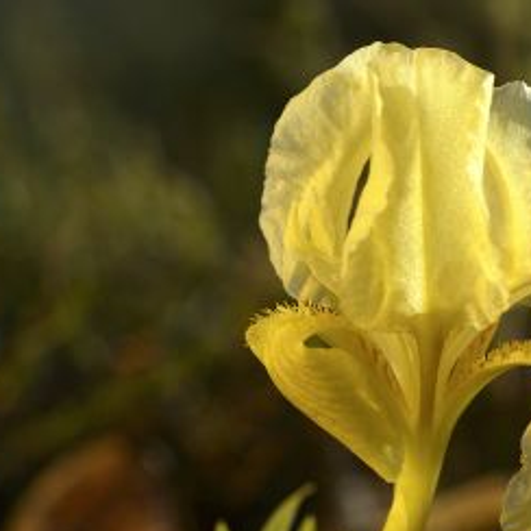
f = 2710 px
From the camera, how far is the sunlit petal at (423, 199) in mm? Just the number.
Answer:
364
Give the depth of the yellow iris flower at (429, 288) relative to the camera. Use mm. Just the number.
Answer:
365
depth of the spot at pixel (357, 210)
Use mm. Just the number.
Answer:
367
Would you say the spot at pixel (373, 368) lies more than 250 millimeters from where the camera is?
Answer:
Yes
